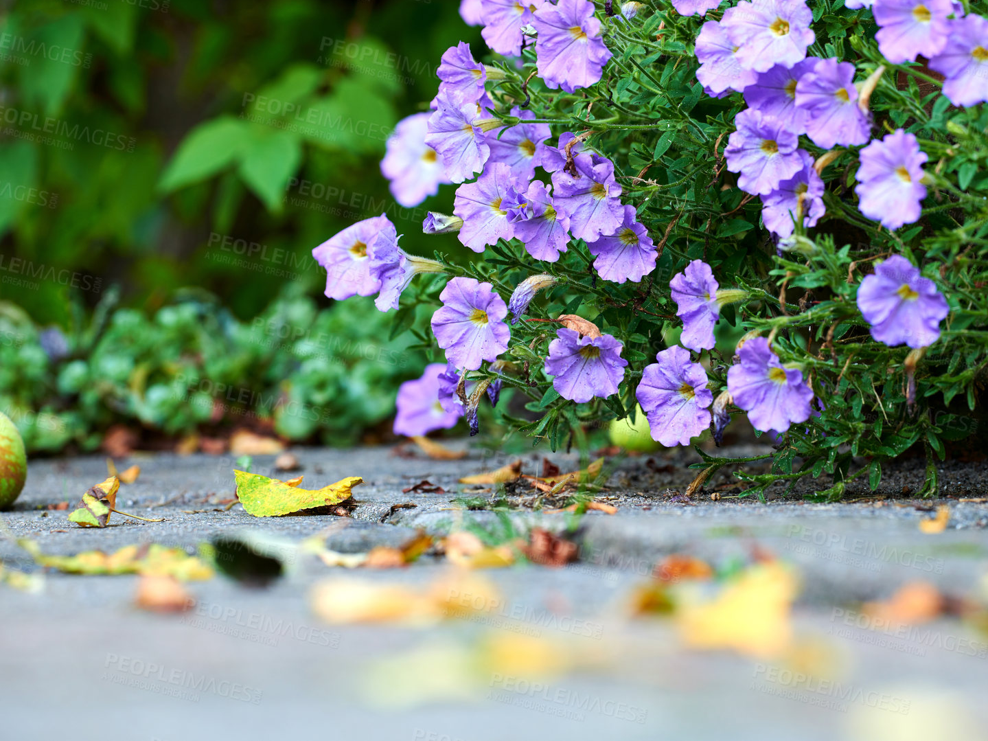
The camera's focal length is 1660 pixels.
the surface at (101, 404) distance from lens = 151.2 cm
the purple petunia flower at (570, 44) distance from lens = 91.7 cm
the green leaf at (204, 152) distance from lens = 145.9 cm
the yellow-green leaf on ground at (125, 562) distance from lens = 78.6 cm
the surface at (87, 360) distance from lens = 156.1 cm
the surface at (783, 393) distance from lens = 87.5 cm
